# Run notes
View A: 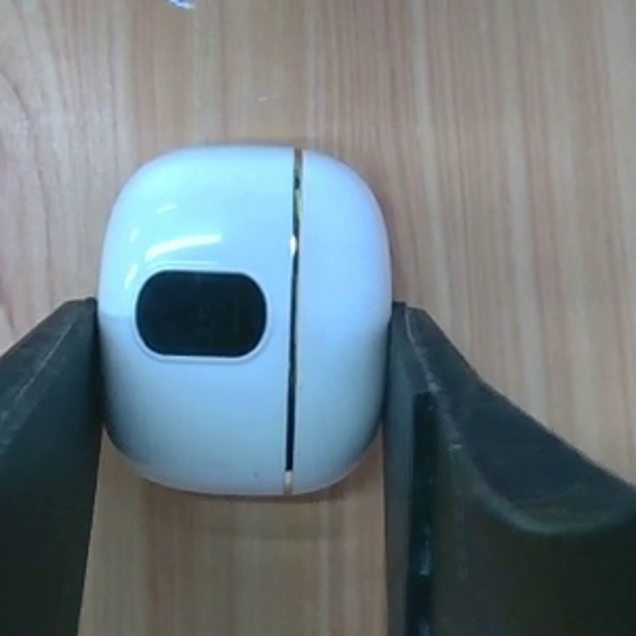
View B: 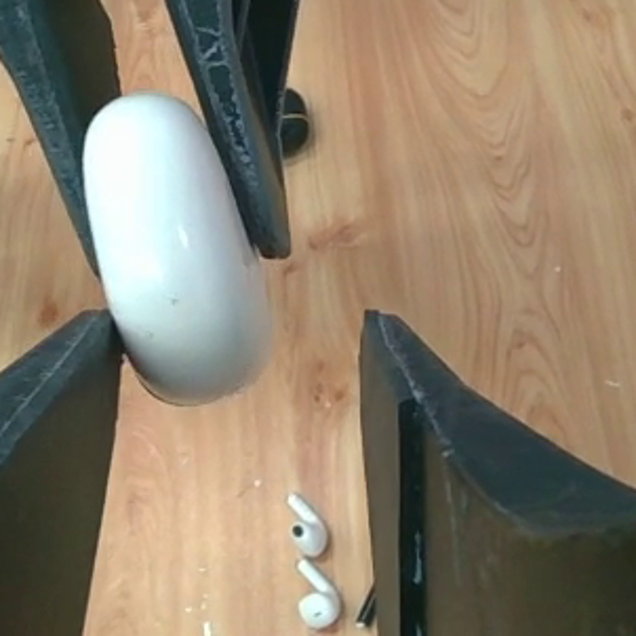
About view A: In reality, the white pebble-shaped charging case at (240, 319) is 42 mm wide.
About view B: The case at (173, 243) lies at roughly 137 mm from the camera.
